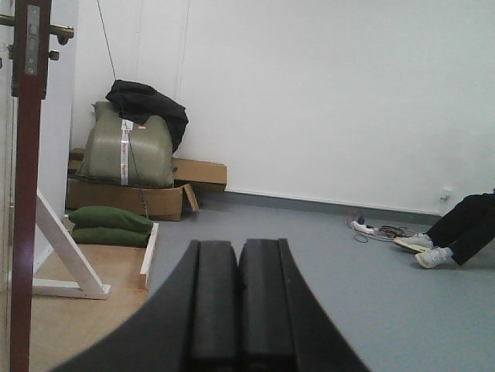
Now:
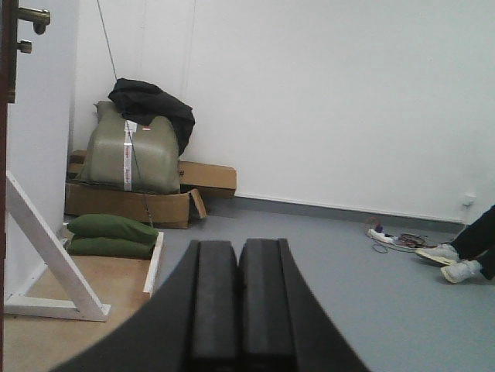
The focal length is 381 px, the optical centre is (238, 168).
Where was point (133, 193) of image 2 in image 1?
[129, 187]
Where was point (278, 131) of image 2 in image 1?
[266, 129]
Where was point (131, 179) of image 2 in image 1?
[127, 174]
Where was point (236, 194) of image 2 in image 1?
[226, 188]
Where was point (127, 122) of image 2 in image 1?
[124, 121]
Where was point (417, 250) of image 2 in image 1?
[395, 239]
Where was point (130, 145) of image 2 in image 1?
[127, 142]
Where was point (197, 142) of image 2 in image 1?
[190, 140]
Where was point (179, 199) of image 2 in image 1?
[172, 193]
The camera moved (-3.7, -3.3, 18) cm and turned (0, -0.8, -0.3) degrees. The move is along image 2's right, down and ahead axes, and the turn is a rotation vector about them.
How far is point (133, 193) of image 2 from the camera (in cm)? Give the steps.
Same point in image 1: (129, 187)
Lens distortion: small
With the camera's turn undone = (129, 187) rotated by (0, 0.8, 0.3) degrees = (135, 186)
Parallax in y = 186 − 193 = -7 px, too small to triangulate
Estimated depth ≈ 241.5 cm
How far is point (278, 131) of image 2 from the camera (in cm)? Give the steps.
Same point in image 1: (266, 129)
Lens distortion: small
With the camera's turn undone = (266, 129) rotated by (0, 0.8, 0.3) degrees = (272, 129)
Parallax in x = 272 − 278 = -6 px, too small to triangulate
Estimated depth ≈ 301.2 cm
